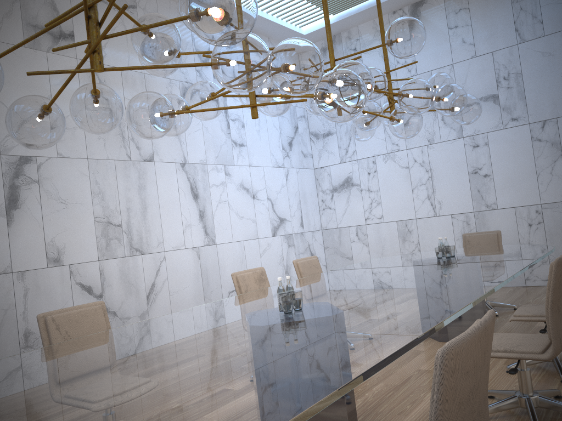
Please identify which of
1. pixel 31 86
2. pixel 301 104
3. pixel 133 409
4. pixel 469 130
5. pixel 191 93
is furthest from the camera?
pixel 301 104

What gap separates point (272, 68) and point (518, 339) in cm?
231

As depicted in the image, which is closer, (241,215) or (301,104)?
(241,215)

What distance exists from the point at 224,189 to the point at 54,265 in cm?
299

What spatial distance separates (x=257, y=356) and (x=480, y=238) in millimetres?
5216

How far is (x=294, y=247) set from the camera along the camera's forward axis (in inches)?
356

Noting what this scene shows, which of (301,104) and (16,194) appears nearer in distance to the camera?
(16,194)

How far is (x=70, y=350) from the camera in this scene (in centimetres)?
266

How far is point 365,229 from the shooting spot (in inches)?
365

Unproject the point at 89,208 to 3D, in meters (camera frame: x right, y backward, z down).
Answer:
(-2.31, -5.87, -0.02)

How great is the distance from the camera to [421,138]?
8.53m

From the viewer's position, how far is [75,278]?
5624 millimetres

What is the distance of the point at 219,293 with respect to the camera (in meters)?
7.40

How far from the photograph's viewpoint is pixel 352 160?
9.37 meters

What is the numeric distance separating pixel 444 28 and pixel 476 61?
2.67 ft

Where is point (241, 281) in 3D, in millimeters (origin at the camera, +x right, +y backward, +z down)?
(-376, -4663, 681)

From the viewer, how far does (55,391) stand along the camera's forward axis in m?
1.86

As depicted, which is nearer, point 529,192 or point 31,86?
point 31,86

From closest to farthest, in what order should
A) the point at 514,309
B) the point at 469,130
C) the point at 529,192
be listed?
the point at 514,309 → the point at 529,192 → the point at 469,130

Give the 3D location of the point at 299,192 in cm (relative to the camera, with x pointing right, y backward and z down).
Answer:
(35, -939, -35)

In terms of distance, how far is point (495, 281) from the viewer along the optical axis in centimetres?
320

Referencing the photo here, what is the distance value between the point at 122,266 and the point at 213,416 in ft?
16.6

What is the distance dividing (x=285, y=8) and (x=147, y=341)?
7.10m
